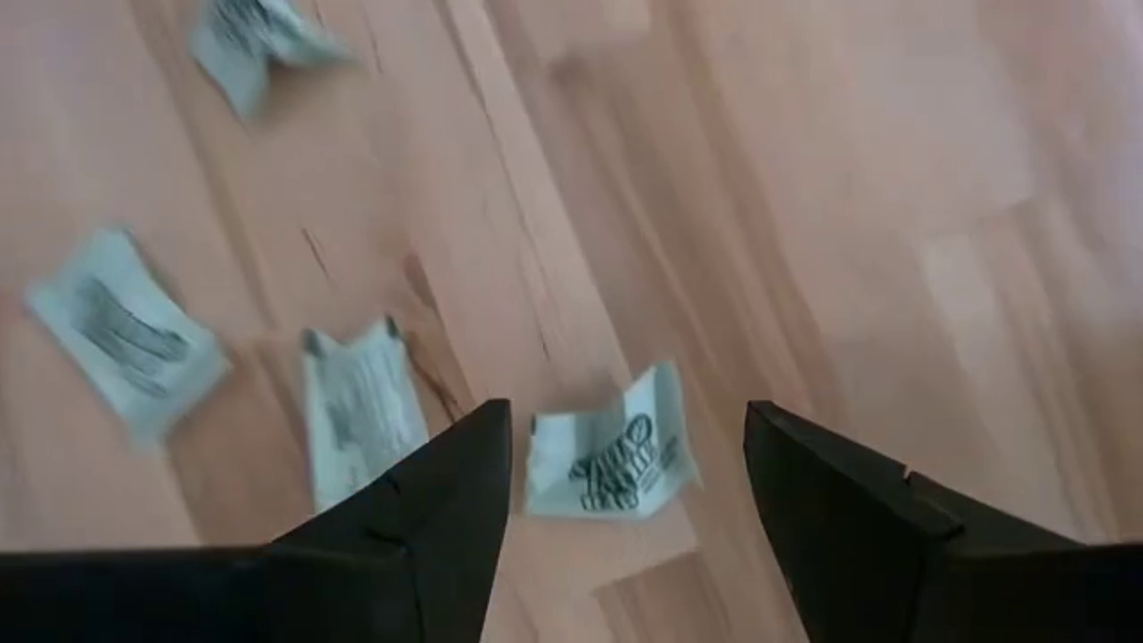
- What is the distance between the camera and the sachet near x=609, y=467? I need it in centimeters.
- The depth is 16.9 cm.
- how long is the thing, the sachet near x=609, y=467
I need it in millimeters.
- Approximately 51 mm.
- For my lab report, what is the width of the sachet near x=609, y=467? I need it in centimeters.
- Something like 3.4 cm.
